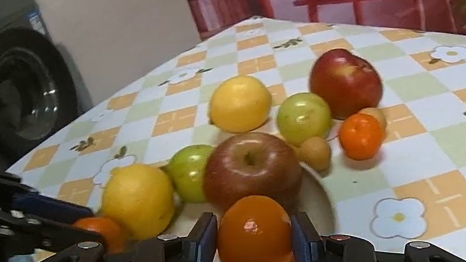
For grasp planning: is the width of the dark apple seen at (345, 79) less than 9 cm?
=> yes
in this photo, which way does the lemon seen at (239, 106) have to slide to end up at the dark apple: right or left?
=> right
